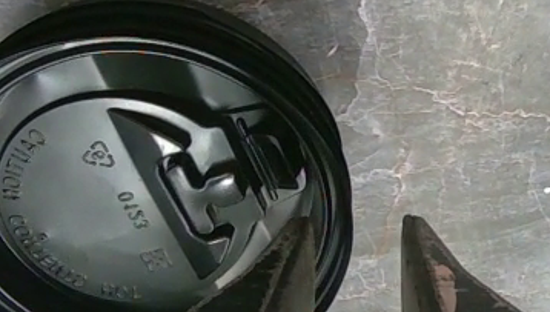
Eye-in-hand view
Checking: how far is the spot at 108,237 from my camera right now (centimetres)? Leave out the unit. -> 16.2
The spot at 192,132 is how far from the camera (centimetres)? Leave out the unit. -> 14.5
How far from the spot at 284,237 is the spot at 192,132 (centimetres)? Leave out the unit. -> 3.2
Quick one: depth of the spot at 284,237 (centimetres)? Leave out the unit. -> 12.9
Identify the one closer to the camera: the spot at 415,160 or the spot at 338,240. -> spot at 338,240
What's the depth to the spot at 74,228 (centimetres)? Leave out the unit. -> 16.1
